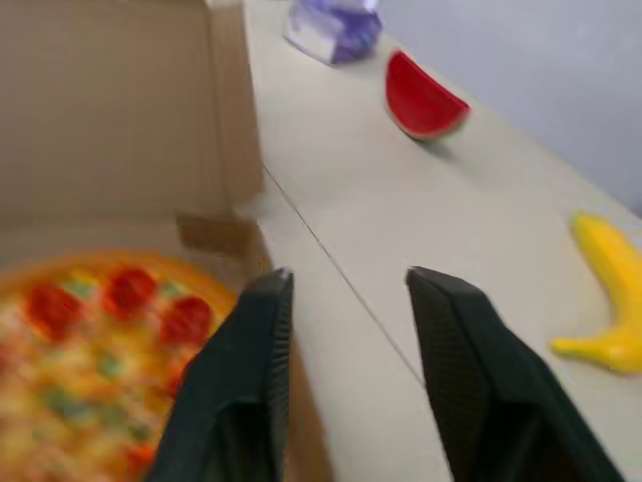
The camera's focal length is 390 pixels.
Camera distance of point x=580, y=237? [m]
0.385m.

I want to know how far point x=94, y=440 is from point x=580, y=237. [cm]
42.4cm.

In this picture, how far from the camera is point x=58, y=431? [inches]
6.7in.

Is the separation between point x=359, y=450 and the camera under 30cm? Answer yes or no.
Yes.

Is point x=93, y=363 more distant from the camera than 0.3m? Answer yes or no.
No.

